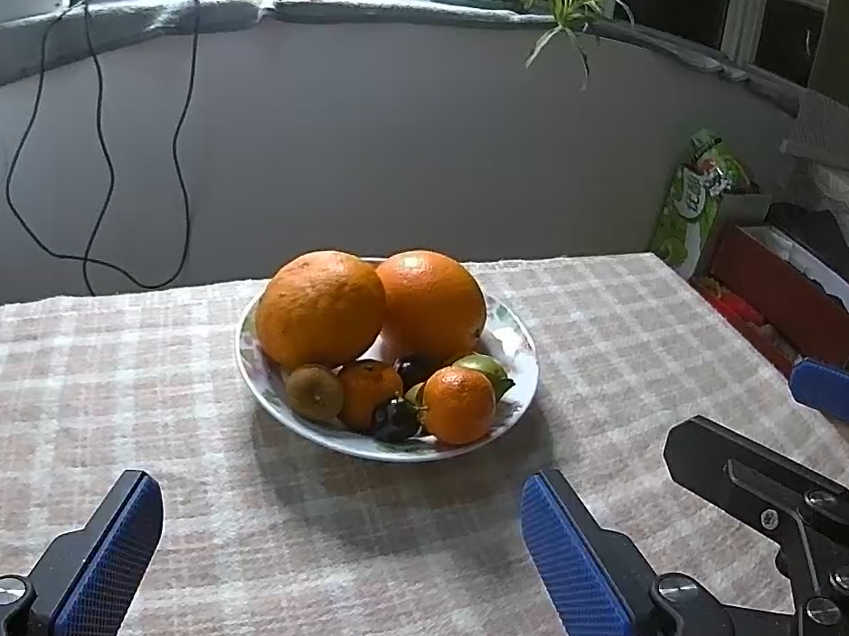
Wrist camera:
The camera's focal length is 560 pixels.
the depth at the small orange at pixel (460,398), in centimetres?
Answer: 24.7 cm
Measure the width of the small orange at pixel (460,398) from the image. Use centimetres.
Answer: 3.6 cm
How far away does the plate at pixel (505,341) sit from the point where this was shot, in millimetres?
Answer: 339 mm
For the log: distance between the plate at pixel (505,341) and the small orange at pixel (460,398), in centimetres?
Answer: 10.6 cm
